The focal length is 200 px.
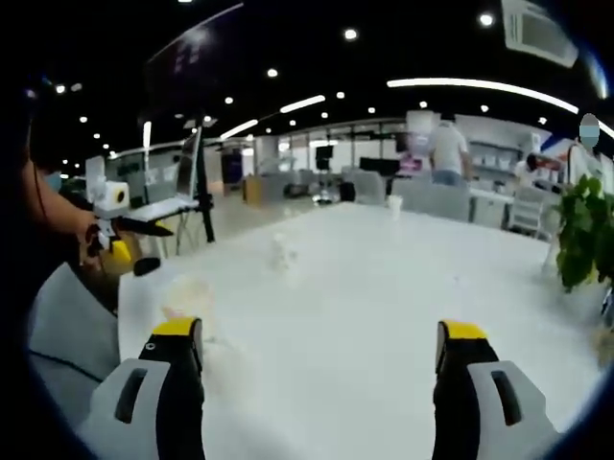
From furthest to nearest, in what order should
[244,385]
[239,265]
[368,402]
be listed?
1. [239,265]
2. [244,385]
3. [368,402]

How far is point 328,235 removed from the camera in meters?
0.68

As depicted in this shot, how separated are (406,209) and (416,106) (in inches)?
180.18

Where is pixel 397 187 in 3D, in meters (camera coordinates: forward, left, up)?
(1.064, -0.455, 0.260)

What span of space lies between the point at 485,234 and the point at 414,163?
2.38m

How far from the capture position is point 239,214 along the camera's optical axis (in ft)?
15.03

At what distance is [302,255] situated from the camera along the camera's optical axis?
541 millimetres

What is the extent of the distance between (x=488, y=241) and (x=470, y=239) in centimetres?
8.5

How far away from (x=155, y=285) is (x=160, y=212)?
257 millimetres

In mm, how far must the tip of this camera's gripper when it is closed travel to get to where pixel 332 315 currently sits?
203

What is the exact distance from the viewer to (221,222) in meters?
3.98

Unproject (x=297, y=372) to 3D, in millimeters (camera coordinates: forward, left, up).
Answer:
(209, 24, -172)

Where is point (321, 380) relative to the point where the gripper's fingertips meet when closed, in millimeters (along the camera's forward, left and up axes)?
(68, 5, -121)

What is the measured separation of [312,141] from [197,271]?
6.34 metres

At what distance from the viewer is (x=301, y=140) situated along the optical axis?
593.8cm

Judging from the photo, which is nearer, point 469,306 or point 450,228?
point 469,306

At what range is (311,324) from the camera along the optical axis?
0.29 m

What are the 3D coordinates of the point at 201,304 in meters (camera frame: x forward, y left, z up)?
(0.191, 0.129, -0.079)

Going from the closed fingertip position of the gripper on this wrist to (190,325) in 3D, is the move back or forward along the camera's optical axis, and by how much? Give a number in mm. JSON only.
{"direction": "back", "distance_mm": 43}

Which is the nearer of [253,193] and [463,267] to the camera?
[463,267]

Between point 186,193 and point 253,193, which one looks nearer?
point 186,193

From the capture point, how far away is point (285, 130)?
6.11 metres

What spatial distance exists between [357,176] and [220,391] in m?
2.41

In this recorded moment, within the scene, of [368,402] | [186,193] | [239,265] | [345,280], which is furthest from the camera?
[186,193]

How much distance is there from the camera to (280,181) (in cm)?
561.6

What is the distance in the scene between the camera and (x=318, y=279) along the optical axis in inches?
16.67

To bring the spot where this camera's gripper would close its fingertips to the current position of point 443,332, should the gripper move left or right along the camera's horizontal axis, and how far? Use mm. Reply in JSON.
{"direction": "right", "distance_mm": 51}
